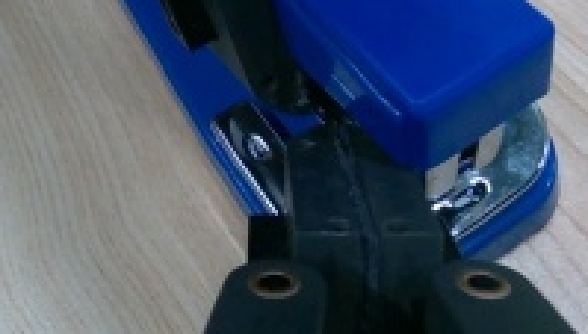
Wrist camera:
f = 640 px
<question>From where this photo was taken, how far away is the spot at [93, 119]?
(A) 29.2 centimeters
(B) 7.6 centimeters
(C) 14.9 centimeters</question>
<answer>C</answer>
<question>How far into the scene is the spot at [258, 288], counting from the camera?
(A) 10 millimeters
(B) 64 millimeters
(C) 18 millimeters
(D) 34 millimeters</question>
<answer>B</answer>
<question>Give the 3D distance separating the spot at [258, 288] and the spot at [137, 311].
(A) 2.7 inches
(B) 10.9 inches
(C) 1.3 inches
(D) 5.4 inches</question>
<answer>A</answer>
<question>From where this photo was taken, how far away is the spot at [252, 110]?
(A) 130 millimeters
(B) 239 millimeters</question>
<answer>A</answer>
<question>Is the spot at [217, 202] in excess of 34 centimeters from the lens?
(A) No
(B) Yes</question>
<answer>A</answer>
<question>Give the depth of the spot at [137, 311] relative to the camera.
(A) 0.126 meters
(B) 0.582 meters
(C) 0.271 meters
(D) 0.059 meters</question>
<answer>A</answer>
